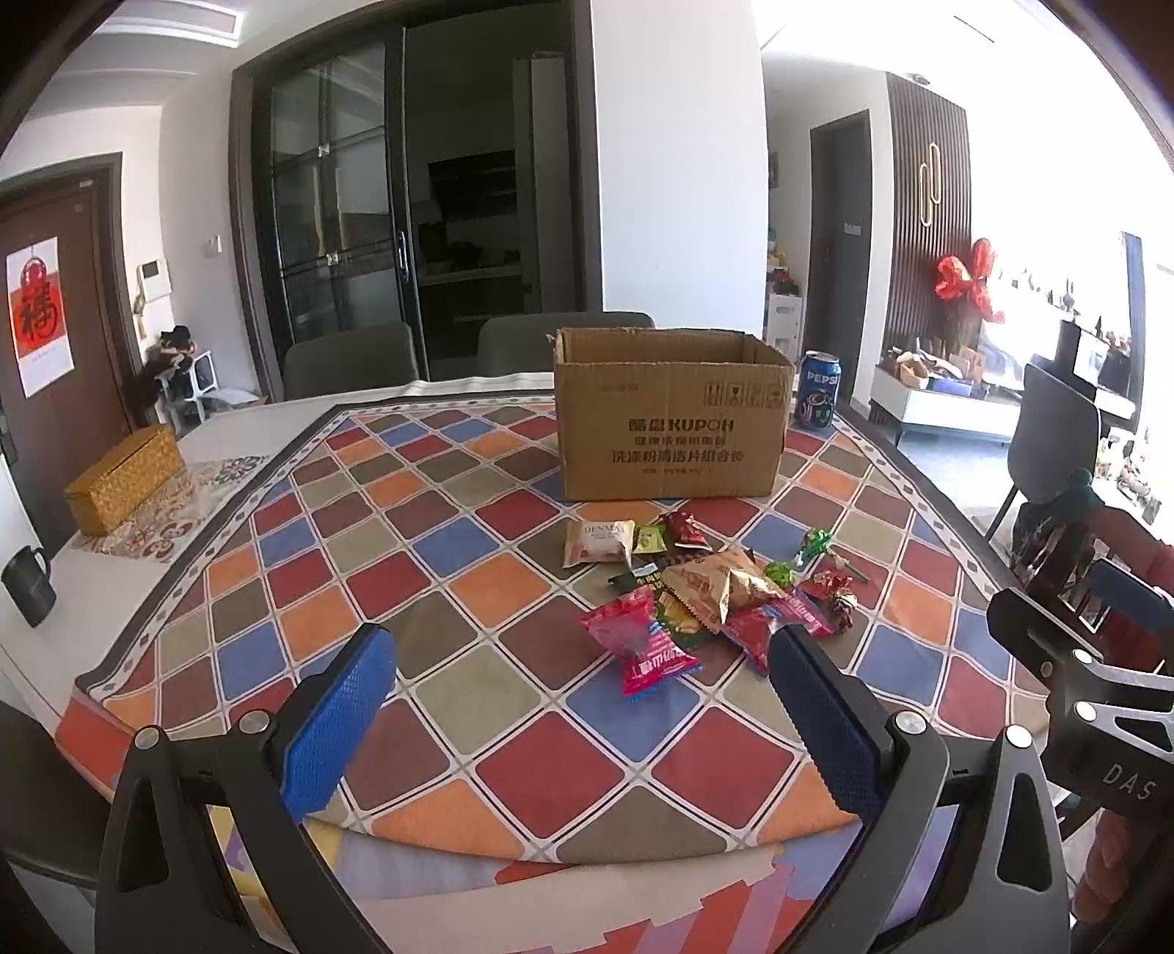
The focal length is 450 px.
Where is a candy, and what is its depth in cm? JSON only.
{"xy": [588, 541], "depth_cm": 38.1}
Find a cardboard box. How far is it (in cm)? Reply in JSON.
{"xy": [658, 412], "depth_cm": 41.2}
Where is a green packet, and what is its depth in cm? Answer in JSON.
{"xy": [682, 627], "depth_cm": 31.3}
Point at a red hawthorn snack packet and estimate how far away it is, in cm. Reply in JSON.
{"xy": [666, 660], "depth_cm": 27.5}
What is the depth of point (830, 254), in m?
2.807
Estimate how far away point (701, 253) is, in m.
1.371
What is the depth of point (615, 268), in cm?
141.3
